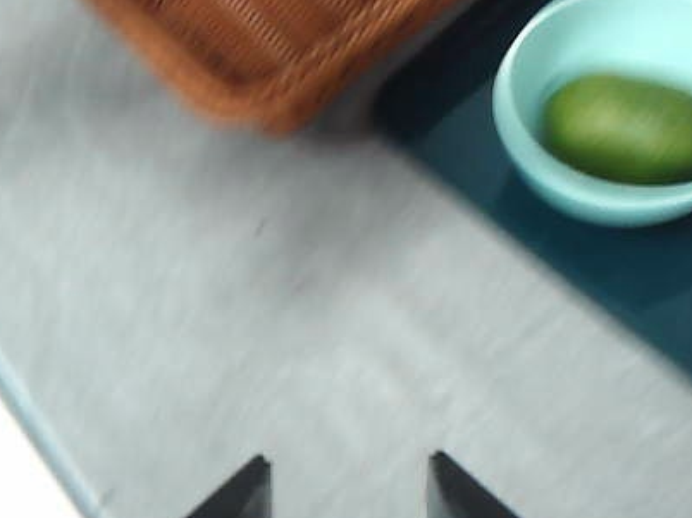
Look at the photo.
Operator: Scanning the photo from its left edge to its right, does the centre come before or after the teal bowl at (539, 90)?
Robot: Before
Operator: Imagine arms parked at each side of the frame. Which arm, left or right, would need to stretch less to reach the avocado at (637, 129)?
Robot: Right
Operator: If every pixel's x were replaced by width minus x, which side would the avocado at (637, 129) land on, left or right?
Robot: Left
